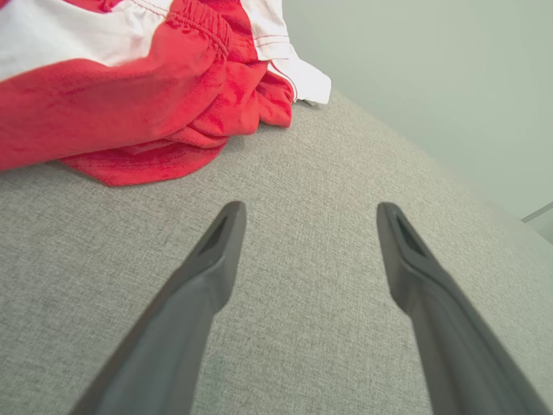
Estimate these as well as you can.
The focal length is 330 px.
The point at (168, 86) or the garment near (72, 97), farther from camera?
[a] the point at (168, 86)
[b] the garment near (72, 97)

a

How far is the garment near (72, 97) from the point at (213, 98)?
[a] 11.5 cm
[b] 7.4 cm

b

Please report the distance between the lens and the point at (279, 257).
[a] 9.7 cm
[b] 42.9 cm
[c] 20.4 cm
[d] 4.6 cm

c

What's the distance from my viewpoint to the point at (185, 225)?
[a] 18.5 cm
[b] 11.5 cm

a

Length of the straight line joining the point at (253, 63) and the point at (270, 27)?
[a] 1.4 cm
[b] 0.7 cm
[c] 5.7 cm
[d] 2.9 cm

d

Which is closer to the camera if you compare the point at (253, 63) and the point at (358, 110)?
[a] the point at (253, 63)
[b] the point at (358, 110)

a

